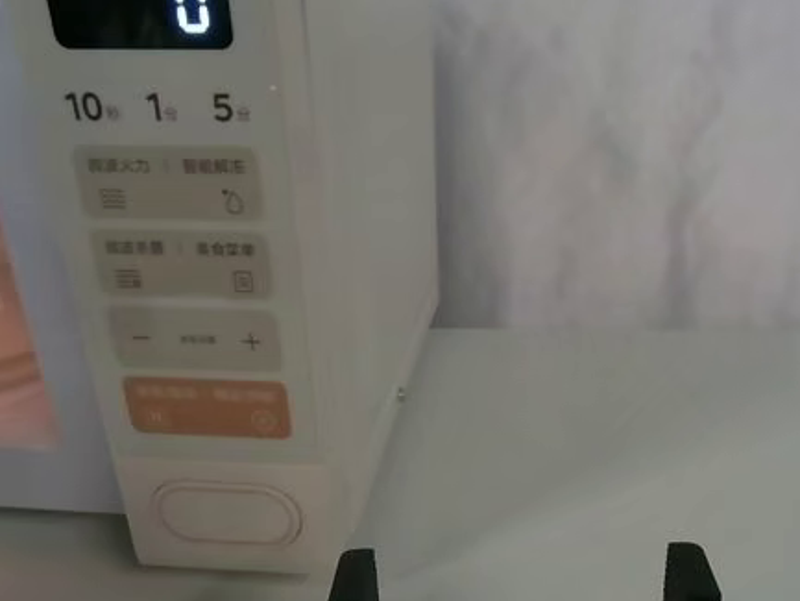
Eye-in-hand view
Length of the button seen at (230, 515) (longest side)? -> roughly 57 mm
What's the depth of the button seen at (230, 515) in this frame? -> roughly 273 mm
